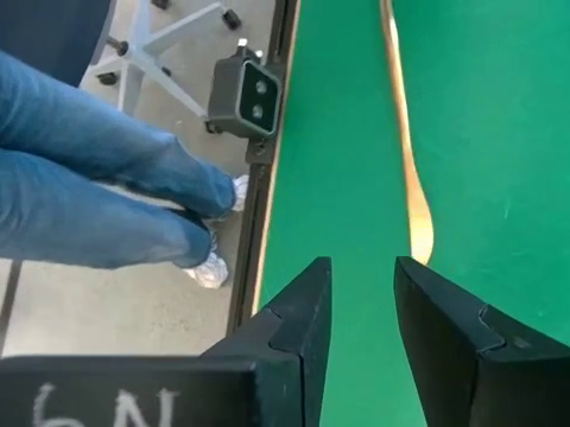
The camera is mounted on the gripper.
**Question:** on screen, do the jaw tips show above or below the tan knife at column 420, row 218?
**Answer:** below

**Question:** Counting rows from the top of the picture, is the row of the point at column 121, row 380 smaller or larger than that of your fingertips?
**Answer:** larger

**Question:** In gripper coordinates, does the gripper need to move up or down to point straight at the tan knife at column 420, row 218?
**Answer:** down

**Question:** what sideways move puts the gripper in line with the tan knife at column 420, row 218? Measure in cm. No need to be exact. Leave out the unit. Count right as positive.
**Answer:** +4

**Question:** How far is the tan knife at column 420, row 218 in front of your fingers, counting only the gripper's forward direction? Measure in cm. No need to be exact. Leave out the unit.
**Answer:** 14

